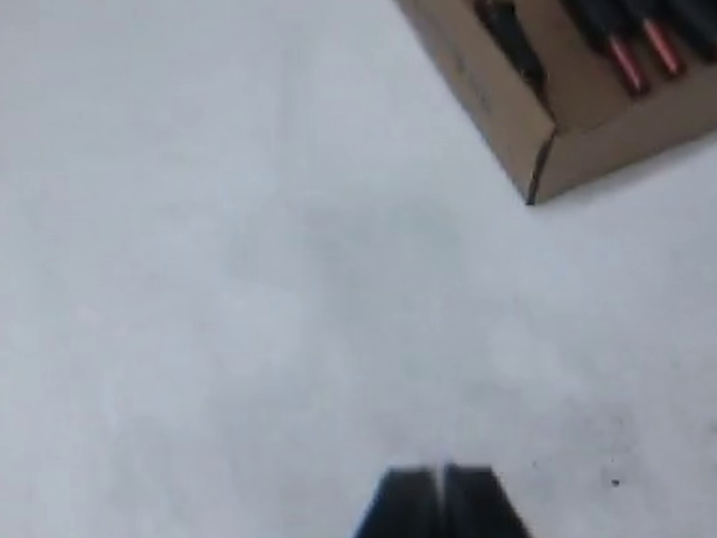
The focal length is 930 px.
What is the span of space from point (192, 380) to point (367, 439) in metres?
0.070

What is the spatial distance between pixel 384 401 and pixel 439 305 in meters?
0.050

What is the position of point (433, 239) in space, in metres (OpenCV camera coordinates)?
(0.033, -0.013, 0.402)

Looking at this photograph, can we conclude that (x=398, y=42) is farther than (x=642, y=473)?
Yes

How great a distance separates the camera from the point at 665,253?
1.332 ft

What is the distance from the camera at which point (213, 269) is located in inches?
15.22

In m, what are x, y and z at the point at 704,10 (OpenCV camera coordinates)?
(0.172, -0.129, 0.454)

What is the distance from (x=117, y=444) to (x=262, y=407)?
0.053m

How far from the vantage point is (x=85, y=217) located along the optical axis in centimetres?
39.7

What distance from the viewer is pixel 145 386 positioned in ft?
1.168

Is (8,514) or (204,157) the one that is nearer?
(8,514)

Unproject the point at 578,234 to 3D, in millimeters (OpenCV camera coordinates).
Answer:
(98, -16, 409)

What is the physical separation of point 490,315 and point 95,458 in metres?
0.161

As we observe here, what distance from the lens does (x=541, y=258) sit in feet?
1.312

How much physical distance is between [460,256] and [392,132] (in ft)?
0.242

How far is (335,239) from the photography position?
1.307 ft

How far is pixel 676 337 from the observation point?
383 mm

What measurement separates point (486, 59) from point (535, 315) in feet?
0.370

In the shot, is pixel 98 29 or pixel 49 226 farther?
pixel 98 29

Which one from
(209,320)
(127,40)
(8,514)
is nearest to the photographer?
(8,514)

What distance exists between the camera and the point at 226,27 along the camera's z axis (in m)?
0.462

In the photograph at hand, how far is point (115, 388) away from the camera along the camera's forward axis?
0.355 metres

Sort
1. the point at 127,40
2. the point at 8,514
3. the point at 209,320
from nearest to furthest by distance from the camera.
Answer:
1. the point at 8,514
2. the point at 209,320
3. the point at 127,40
